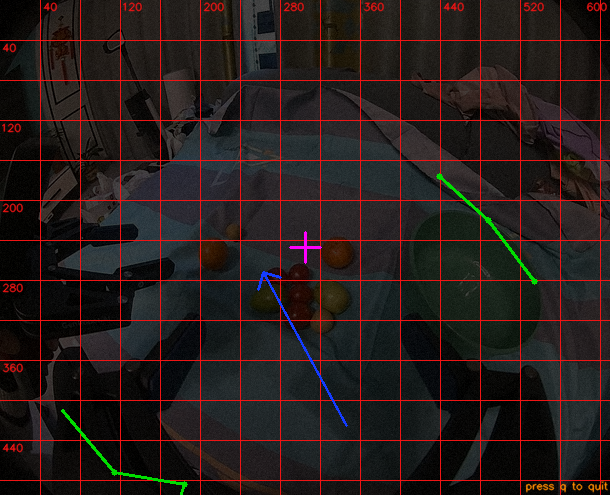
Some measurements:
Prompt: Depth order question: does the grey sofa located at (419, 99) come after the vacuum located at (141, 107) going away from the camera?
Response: no

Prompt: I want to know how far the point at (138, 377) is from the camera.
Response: The distance between the lens and the point at (138, 377) is 0.055 m.

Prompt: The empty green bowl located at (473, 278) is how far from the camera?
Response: The empty green bowl located at (473, 278) has a depth from the camera of 0.283 m.

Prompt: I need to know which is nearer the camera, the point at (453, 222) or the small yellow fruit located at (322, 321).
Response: The nearer to the camera, of the point at (453, 222) and the small yellow fruit located at (322, 321), is the small yellow fruit located at (322, 321).

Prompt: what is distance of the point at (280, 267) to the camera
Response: Looking through the camera, the point at (280, 267) is about 0.321 m away.

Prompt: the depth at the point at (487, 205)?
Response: The depth of the point at (487, 205) is 0.365 m.

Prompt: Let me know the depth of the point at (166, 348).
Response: The distance from the camera to the point at (166, 348) is 0.071 m.

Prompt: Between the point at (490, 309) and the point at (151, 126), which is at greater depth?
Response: Seen from the camera, of the point at (490, 309) and the point at (151, 126) the further one is the point at (151, 126).

